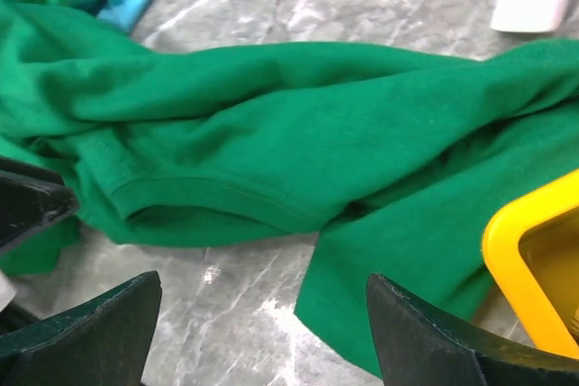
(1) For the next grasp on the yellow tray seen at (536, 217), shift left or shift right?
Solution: right
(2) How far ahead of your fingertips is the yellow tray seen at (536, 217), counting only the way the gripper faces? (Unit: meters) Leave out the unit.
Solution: 0.017
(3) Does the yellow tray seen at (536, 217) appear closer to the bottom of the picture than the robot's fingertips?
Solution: no
